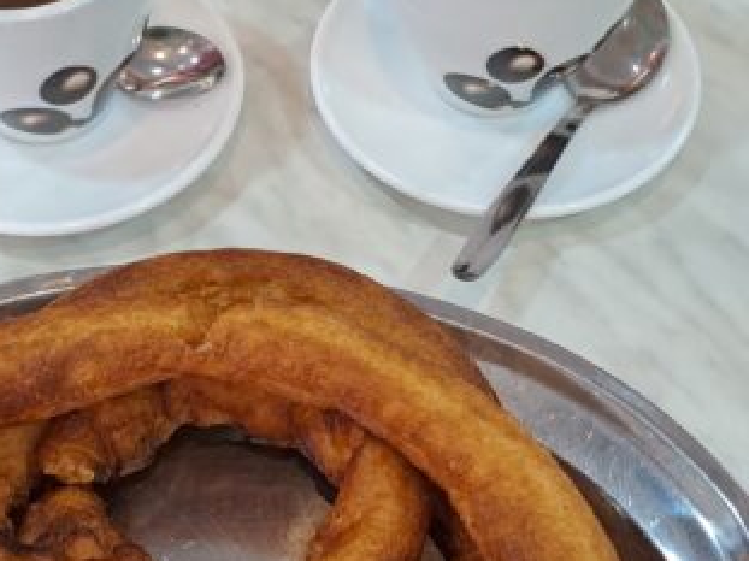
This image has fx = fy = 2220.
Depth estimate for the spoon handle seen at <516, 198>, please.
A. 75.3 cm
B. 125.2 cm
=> A
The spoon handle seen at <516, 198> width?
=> 1.1 cm.
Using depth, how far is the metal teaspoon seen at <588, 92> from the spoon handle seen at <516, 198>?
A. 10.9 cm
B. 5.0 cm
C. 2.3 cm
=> B
